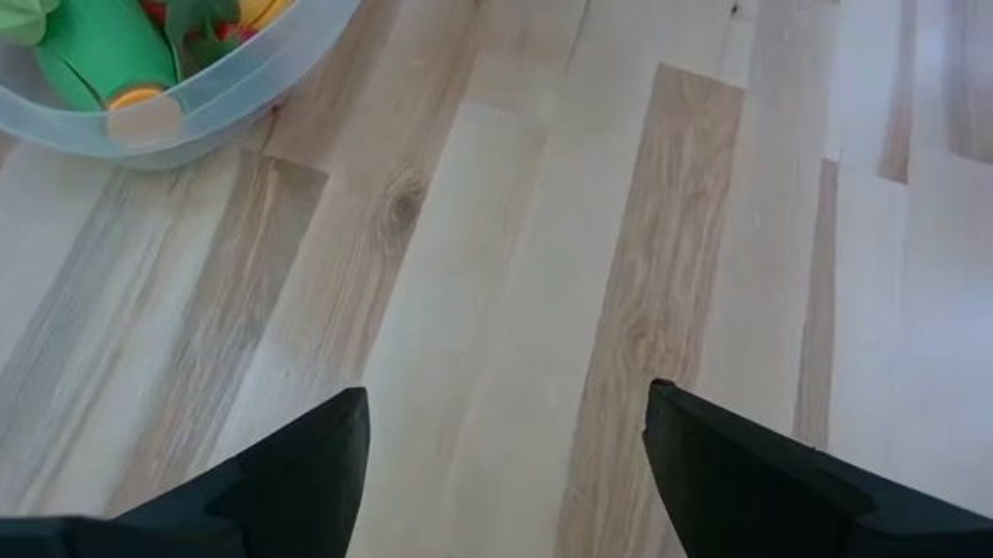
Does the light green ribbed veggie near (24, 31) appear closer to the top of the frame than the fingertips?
Yes.
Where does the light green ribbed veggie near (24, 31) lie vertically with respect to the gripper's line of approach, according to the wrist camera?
0.081 m up.
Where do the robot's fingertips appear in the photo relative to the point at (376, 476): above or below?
Above.
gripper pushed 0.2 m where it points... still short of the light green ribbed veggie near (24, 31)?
No.
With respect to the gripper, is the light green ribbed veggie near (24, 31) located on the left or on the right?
Left.
